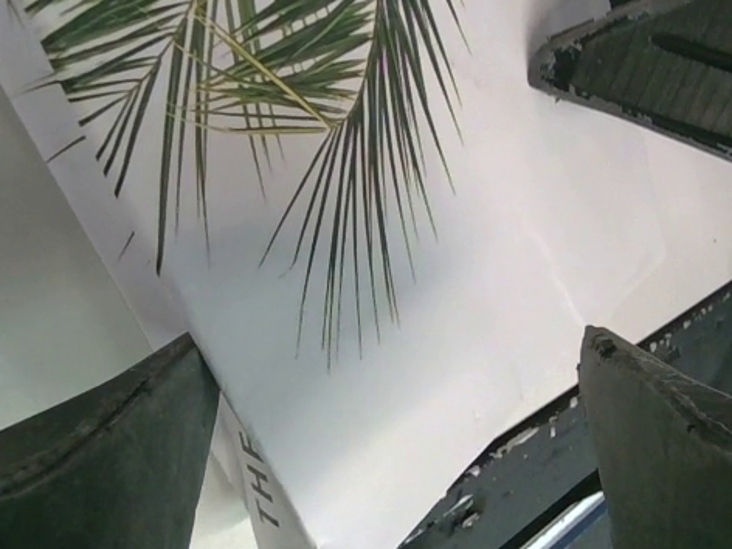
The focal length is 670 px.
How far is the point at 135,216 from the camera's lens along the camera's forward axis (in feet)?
0.413

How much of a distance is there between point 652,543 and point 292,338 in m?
0.082

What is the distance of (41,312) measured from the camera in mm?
156

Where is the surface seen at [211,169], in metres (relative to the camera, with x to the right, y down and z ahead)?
(-0.030, -0.020, 0.131)

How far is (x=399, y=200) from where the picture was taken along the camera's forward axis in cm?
16.6

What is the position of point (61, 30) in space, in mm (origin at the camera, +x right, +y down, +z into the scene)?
(-52, -42, 116)

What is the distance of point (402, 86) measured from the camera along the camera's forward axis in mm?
162

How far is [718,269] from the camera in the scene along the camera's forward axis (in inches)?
14.30

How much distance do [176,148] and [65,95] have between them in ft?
0.066

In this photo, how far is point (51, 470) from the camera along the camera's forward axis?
0.258 ft

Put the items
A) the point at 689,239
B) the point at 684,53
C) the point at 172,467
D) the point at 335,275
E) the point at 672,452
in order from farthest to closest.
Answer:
the point at 689,239 → the point at 684,53 → the point at 335,275 → the point at 172,467 → the point at 672,452

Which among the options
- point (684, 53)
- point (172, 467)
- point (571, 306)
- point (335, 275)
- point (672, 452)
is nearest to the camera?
point (672, 452)

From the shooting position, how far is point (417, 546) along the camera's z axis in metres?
0.237

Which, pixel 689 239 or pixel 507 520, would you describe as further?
pixel 689 239

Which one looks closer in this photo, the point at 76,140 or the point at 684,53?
the point at 76,140

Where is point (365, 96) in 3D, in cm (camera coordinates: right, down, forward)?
(0.0, -4.2, 15.5)

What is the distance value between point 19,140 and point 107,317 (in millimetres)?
45

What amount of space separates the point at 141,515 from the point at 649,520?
0.263 ft

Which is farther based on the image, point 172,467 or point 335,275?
point 335,275

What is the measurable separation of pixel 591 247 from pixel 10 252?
0.559ft

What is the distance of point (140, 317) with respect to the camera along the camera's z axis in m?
0.140

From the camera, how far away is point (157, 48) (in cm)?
12.5
